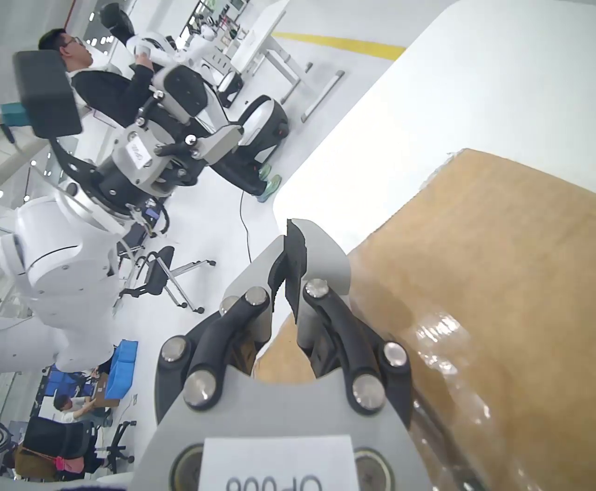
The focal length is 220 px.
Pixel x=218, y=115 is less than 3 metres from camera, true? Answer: Yes
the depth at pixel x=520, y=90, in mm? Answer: 252 millimetres
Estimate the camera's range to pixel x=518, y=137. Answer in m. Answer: 0.240 metres
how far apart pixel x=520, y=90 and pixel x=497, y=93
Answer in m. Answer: 0.027 metres
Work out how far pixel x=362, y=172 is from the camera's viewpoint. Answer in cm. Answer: 41.2 centimetres
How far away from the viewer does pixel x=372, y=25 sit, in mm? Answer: 1663 millimetres
